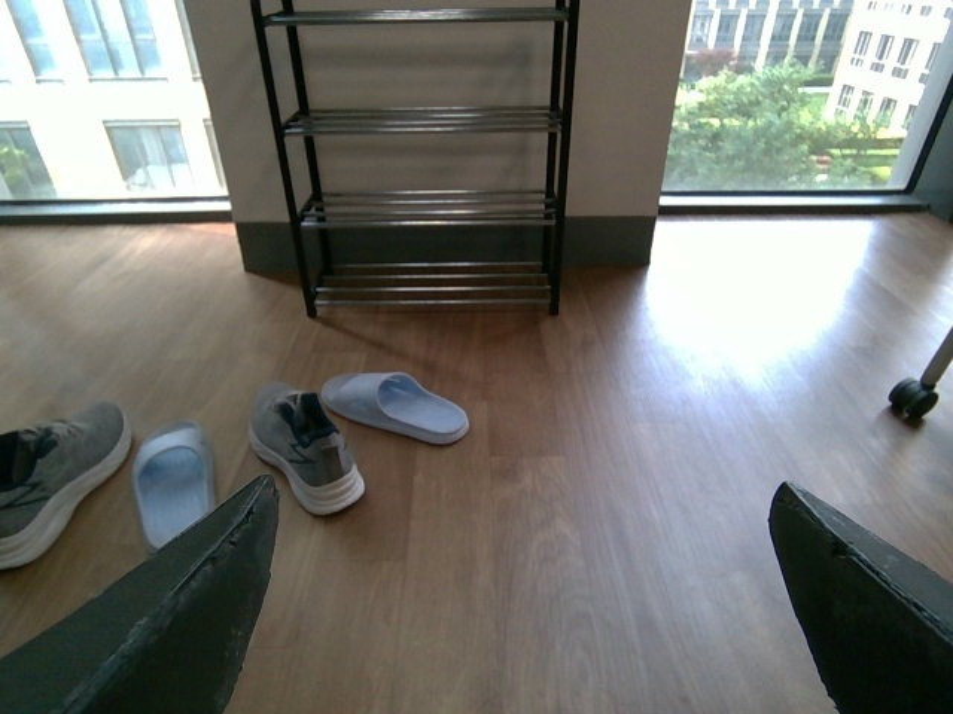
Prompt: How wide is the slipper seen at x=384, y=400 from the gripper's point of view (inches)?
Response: I'd estimate 3.8 in.

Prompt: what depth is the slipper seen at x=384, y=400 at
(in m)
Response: Somewhere near 0.895 m.

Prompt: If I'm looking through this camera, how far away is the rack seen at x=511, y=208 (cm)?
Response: About 132.3 cm.

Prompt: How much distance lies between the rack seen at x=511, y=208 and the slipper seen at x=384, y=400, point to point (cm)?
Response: About 62.5 cm, straight-line.

